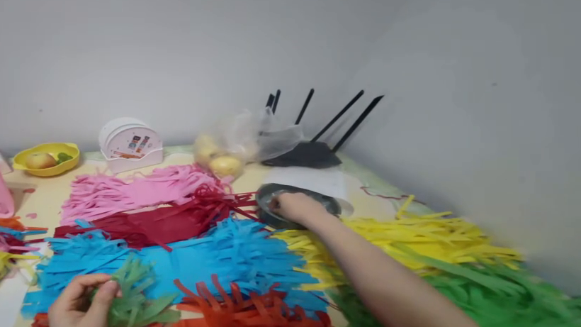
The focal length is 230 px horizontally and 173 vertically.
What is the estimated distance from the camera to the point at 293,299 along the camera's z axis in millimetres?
374

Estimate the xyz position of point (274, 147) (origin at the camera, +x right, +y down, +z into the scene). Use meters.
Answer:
(-0.039, -0.058, 0.705)

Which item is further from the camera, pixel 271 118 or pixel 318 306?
pixel 271 118

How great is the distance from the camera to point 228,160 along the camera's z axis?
59.5 cm

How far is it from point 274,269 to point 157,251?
212 mm

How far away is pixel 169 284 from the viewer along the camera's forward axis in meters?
0.30

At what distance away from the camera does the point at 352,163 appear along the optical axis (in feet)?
3.03

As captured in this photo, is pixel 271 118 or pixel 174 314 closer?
pixel 174 314

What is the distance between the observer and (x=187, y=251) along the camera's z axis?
0.37 metres

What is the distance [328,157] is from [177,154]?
0.45 metres

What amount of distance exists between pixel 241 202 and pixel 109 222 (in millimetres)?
319

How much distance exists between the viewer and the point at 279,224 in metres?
0.52

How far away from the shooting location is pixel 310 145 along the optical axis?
2.876 ft

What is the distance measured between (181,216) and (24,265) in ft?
1.11

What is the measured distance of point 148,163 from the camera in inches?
23.14

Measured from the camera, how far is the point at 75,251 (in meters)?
0.27

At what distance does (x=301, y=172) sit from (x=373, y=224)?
0.23m

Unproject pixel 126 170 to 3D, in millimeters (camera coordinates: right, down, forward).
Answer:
(-416, 1, 540)

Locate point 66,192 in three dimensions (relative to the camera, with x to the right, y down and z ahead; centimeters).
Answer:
(-51.9, 6.9, 40.4)

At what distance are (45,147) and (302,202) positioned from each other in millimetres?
731
